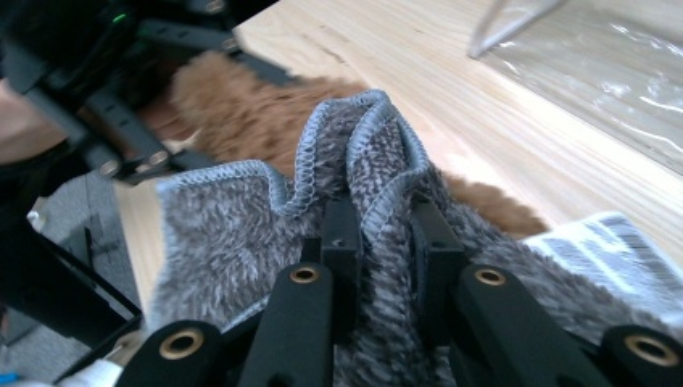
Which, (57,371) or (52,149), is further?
(57,371)

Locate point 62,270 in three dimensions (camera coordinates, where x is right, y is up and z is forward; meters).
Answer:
(-0.335, -0.092, 0.416)

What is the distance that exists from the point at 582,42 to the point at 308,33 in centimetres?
28.0

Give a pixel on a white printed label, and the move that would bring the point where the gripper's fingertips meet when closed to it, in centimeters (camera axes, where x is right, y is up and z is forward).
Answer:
(604, 249), offset (13.7, -2.4, 8.0)

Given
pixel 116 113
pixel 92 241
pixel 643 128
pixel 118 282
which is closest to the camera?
pixel 116 113

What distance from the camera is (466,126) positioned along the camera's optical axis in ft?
0.90

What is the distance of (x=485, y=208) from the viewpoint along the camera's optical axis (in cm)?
22.9

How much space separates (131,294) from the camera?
1115mm

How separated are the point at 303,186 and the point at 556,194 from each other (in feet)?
0.62

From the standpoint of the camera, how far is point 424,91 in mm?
309

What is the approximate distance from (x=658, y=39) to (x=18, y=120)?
463 millimetres

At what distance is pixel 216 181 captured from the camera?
0.12 metres

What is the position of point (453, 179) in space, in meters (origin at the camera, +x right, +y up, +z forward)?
(0.080, 0.010, 0.250)

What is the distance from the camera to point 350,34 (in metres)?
0.39

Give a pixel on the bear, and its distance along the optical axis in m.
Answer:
[244, 105], 0.162 m

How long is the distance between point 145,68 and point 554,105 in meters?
0.28

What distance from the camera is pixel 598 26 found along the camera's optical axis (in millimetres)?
297

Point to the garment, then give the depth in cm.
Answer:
(244, 234), 11.3 cm

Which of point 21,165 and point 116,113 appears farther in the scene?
point 21,165

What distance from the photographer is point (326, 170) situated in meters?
0.11
